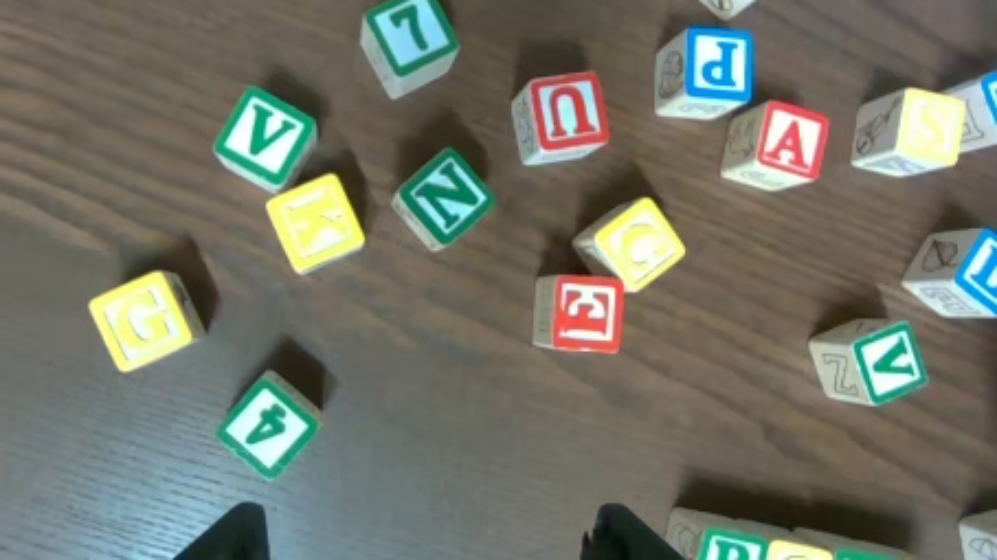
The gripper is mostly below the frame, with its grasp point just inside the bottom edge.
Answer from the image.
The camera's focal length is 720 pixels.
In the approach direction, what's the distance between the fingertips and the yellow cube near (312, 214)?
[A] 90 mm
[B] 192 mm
B

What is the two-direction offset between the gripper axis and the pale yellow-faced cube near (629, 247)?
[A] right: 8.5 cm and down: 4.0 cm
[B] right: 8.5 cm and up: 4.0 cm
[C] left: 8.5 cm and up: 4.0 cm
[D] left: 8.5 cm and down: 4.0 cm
A

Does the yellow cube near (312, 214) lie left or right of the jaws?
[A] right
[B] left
B

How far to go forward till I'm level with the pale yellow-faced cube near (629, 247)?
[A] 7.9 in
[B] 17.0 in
A

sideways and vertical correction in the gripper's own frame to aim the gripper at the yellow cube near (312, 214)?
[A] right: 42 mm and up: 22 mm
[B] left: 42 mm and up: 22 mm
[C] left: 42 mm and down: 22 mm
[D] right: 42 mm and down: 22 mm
C

